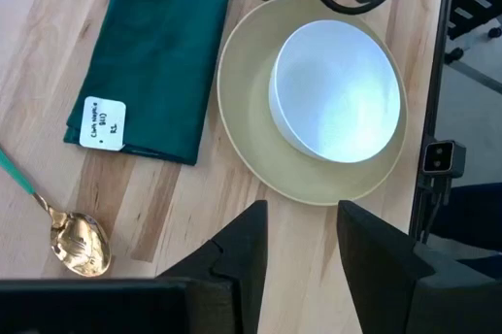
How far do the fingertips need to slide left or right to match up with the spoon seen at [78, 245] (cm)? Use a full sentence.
For the fingers to line up with the spoon seen at [78, 245], the hand should shift 19.0cm to the left.
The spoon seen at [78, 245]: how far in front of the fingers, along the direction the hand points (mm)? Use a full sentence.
Looking down the gripper's axis, the fingertips are behind the spoon seen at [78, 245] by 137mm.
